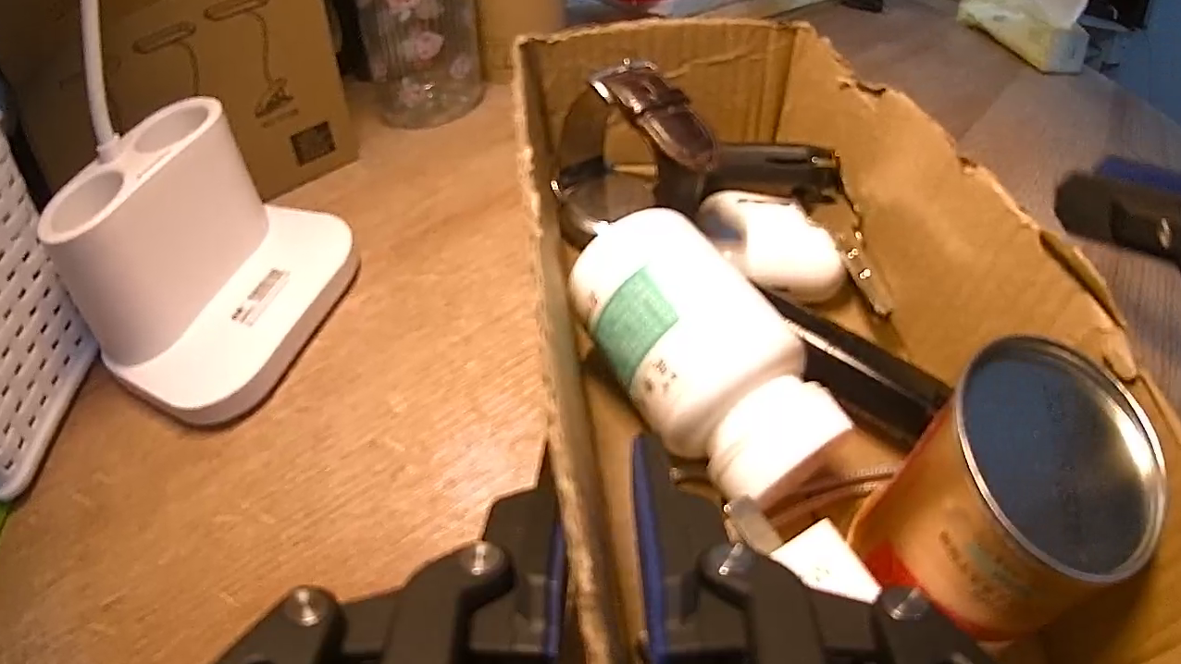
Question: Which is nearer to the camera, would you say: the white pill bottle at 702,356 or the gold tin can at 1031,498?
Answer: It's the gold tin can.

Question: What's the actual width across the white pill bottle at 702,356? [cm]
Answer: About 4.0 centimetres across.

